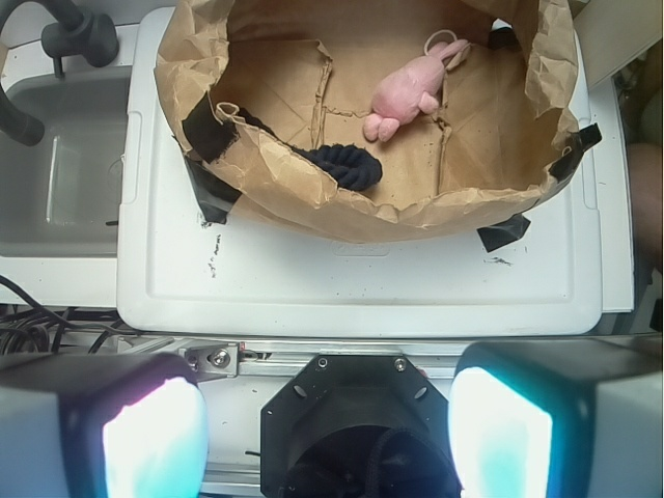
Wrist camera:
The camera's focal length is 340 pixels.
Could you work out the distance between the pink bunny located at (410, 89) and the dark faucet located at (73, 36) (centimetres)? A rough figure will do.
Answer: Approximately 30 centimetres.
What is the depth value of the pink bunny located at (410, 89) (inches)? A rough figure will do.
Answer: 10 inches or so.
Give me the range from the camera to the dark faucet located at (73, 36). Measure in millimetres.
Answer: Close to 279 millimetres.
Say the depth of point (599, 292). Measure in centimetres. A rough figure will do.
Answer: Approximately 28 centimetres.
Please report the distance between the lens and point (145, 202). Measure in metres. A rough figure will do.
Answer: The camera is 0.29 metres from point (145, 202).
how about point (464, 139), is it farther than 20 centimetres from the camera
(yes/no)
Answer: Yes
